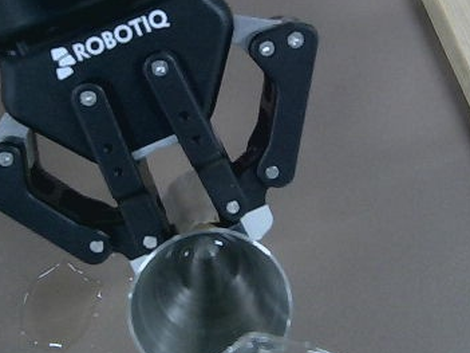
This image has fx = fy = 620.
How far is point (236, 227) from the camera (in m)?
0.20
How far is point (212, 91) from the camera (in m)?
0.19
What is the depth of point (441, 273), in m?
0.34
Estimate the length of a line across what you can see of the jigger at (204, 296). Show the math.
Actual size ≈ 4.7 cm
Edges: (130, 332), (278, 262)
Size in pixels = √((278 − 130)² + (332 − 262)²) = 164 px
